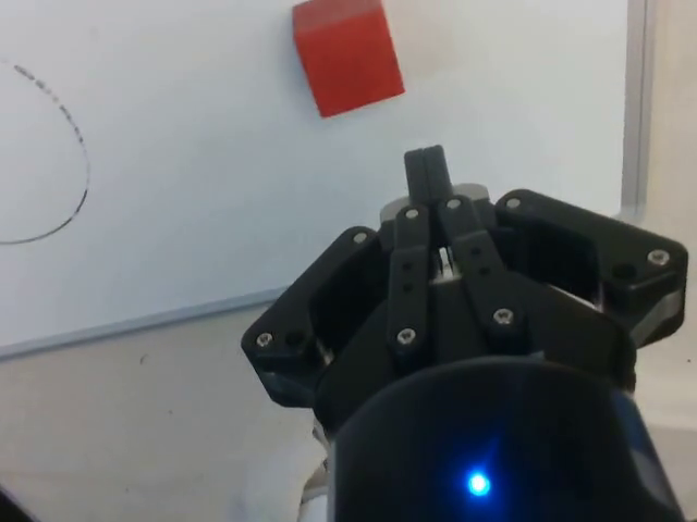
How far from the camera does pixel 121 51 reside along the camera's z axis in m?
0.396

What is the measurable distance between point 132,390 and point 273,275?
20.0 centimetres

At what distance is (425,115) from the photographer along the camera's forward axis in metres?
0.433

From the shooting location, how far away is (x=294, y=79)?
412 millimetres

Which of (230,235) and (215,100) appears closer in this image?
(215,100)

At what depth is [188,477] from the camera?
0.712 meters

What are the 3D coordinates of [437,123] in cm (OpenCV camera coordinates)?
(5.7, -9.8, 43.7)

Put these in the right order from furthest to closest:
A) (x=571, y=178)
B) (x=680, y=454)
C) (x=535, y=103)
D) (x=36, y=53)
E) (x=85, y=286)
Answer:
(x=680, y=454) → (x=85, y=286) → (x=571, y=178) → (x=535, y=103) → (x=36, y=53)

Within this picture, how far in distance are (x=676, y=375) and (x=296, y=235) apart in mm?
390

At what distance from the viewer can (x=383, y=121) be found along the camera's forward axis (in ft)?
1.424

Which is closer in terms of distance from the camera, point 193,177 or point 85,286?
point 193,177

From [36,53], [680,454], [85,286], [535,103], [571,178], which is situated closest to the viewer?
[36,53]

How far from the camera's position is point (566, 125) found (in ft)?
1.452

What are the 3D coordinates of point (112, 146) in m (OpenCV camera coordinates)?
(-0.156, -0.083, 0.438)

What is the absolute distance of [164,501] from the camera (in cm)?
74.1

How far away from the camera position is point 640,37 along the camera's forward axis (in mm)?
404

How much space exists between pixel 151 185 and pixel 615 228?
1.187 ft

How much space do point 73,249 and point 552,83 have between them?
35.5cm

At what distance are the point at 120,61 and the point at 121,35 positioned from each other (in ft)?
0.053

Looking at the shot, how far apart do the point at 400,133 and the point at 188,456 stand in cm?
42.4

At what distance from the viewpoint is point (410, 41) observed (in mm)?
400

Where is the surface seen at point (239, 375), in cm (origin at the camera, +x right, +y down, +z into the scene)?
(-10.2, 9.4, 60.4)
